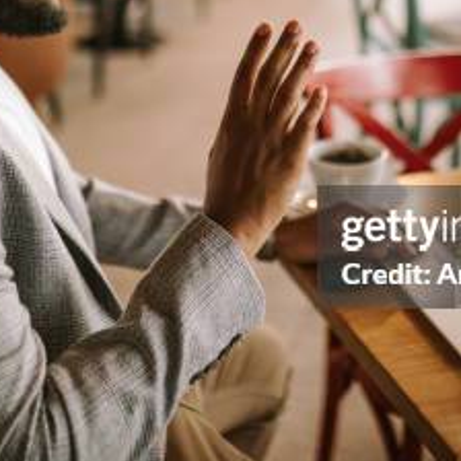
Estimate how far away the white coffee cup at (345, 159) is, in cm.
147.2
